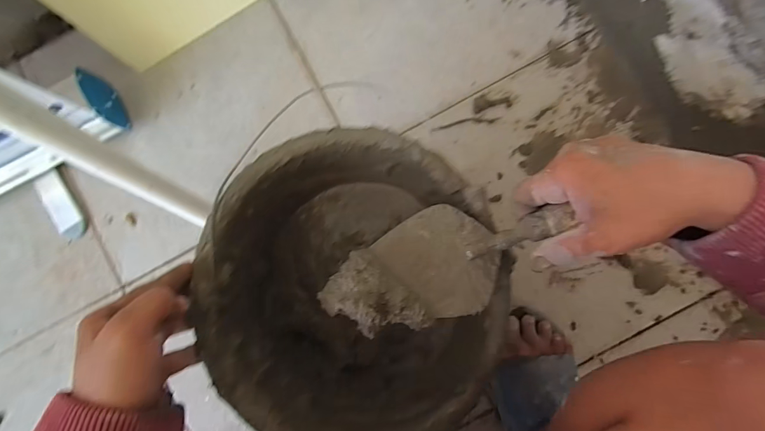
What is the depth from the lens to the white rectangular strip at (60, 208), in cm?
54.0
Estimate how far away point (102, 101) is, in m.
0.502
